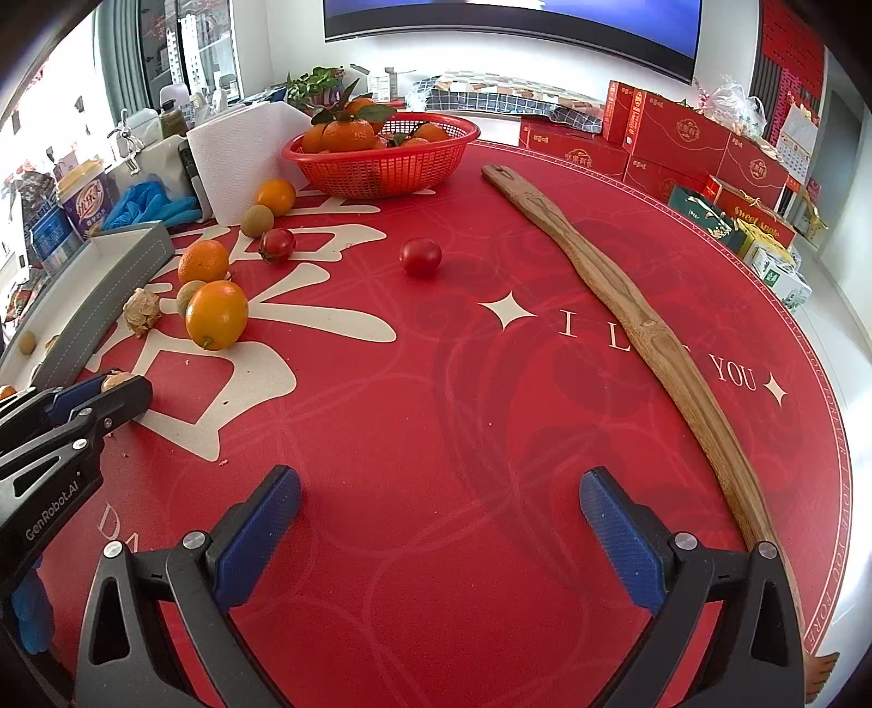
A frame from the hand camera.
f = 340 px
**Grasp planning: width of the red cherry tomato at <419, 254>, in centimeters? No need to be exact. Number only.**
2

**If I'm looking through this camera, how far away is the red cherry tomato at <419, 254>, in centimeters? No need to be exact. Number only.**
17

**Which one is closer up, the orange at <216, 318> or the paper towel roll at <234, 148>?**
orange

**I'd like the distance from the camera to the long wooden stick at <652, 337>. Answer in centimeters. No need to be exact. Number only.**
15

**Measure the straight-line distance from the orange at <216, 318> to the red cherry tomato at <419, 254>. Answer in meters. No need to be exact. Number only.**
0.11

